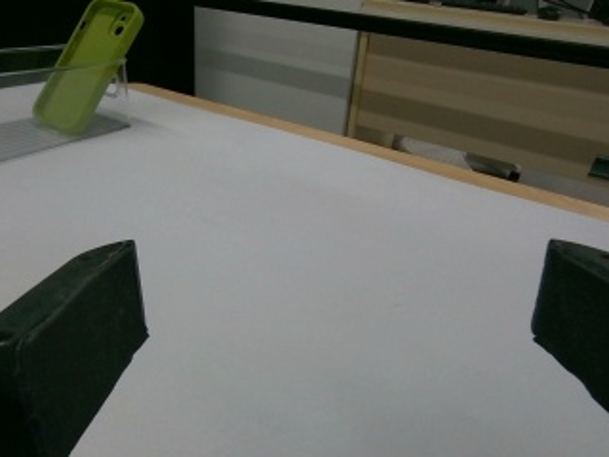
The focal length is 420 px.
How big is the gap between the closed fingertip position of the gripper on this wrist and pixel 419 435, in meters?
0.111

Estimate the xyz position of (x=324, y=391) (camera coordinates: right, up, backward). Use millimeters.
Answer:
(9, -75, -190)

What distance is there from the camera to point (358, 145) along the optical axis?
1.788 ft

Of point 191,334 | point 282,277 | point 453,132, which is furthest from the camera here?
point 453,132

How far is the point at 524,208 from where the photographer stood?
1.242 feet

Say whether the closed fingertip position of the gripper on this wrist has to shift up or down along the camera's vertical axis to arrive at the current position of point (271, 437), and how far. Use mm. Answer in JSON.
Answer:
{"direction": "down", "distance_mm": 79}

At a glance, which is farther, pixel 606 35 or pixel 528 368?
pixel 606 35

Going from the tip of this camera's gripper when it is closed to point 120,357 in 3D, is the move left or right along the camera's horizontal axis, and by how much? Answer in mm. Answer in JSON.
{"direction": "left", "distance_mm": 44}

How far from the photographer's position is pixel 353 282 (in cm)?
26.2

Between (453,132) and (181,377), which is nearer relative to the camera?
(181,377)

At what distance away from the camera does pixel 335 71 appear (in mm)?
1492

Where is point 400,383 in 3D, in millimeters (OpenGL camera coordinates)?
(46, -74, -198)

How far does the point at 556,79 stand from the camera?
120.8cm

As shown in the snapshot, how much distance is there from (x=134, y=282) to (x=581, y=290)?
3.51 inches

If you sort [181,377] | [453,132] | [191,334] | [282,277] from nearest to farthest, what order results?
1. [181,377]
2. [191,334]
3. [282,277]
4. [453,132]

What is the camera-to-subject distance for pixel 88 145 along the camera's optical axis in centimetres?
41.3

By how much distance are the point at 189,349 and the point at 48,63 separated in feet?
1.346

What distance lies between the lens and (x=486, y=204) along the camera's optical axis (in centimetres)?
37.9

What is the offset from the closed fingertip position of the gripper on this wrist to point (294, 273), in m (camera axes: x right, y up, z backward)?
(-0.015, -0.022, -0.152)

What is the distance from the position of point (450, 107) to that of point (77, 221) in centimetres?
134.2

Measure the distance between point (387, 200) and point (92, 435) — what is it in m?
0.278

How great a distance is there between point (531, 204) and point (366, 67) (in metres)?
1.219

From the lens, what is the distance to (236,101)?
1769 mm

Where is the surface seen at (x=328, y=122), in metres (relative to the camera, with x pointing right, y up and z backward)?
(0.092, 0.407, -1.593)

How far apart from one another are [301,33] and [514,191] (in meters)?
1.262

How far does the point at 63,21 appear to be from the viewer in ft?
3.650
